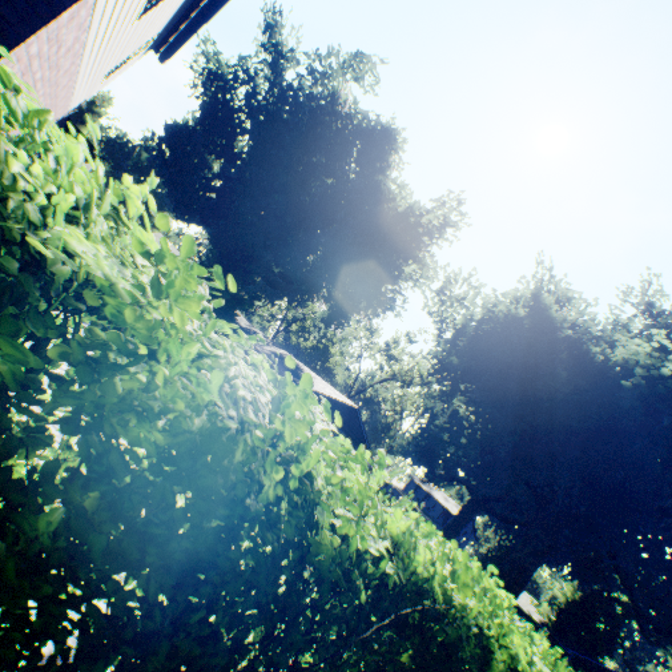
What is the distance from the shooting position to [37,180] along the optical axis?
1.11m

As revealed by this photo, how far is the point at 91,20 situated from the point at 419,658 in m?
6.23

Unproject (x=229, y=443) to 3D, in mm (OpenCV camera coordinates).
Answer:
(-378, 379, 1491)

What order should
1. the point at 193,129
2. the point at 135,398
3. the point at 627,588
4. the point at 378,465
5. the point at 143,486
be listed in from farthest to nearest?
1. the point at 193,129
2. the point at 627,588
3. the point at 378,465
4. the point at 143,486
5. the point at 135,398

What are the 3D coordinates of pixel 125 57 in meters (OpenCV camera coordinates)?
(-4.62, -6.10, 8.99)

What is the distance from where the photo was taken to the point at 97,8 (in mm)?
3929

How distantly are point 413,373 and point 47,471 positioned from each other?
61585mm

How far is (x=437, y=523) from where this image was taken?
70.6 meters

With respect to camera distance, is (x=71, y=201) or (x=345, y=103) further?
(x=345, y=103)

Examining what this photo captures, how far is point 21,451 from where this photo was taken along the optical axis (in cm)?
208

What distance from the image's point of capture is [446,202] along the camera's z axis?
37.3 meters

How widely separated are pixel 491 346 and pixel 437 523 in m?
53.3

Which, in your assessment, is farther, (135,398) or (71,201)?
(135,398)

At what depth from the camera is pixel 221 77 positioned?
108 ft

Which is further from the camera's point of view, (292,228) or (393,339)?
(393,339)

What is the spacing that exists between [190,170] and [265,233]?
334 inches

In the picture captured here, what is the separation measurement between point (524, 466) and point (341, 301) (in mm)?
24871

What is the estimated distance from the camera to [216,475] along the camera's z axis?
146cm

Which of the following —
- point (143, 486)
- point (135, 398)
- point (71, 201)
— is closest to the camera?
point (71, 201)

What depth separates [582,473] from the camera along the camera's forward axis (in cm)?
2475

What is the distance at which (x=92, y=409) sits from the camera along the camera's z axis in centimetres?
115

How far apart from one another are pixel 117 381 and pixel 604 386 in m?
26.7

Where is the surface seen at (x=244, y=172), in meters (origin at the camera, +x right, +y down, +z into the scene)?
(-8.91, -15.82, 40.40)
